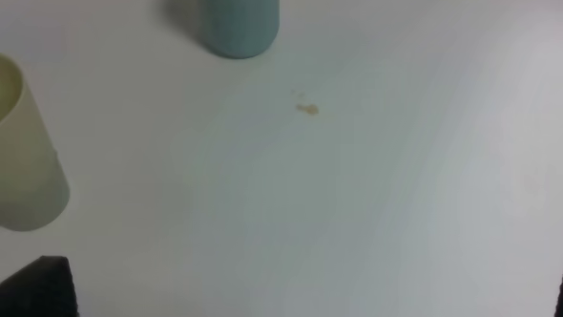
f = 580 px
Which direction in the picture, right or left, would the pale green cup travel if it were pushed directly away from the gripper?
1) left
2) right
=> 1
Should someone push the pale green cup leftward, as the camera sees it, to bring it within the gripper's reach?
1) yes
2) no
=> 2
